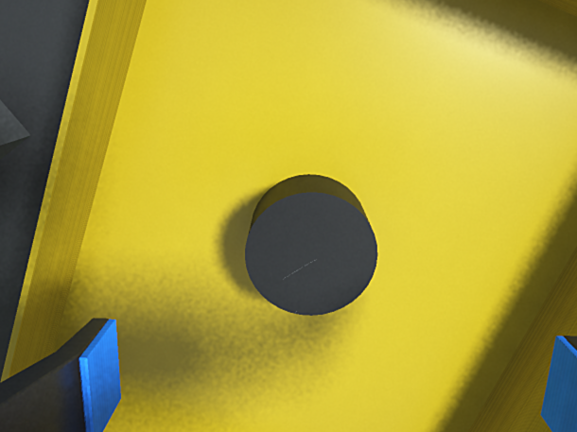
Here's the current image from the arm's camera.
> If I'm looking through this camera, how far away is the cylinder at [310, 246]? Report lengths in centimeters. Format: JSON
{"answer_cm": 18.3}
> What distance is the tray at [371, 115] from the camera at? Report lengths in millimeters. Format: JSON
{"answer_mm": 195}
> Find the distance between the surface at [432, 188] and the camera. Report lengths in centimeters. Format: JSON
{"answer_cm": 20.4}
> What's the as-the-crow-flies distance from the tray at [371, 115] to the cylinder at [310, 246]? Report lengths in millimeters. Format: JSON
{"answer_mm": 55}
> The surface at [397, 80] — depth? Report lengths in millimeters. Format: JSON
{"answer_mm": 191}
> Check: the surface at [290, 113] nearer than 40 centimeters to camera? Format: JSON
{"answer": true}
